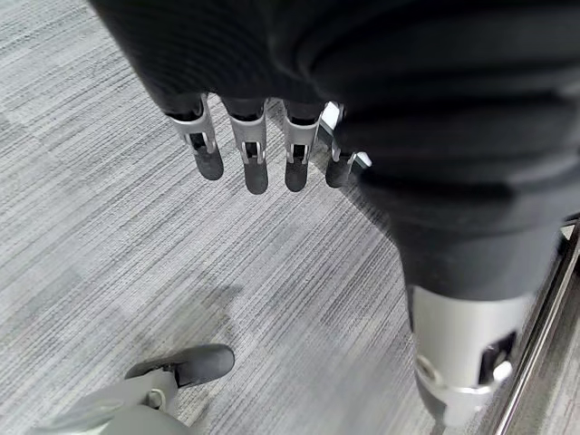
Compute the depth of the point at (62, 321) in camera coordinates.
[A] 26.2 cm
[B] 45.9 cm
[B]

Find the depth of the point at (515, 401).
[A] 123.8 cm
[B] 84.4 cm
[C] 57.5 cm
[C]

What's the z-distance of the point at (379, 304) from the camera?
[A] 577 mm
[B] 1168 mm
[A]

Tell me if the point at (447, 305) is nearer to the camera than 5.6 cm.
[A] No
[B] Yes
[A]

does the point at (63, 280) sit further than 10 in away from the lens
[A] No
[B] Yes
[B]

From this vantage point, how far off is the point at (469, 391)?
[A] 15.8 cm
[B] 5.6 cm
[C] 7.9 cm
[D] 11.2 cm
[C]

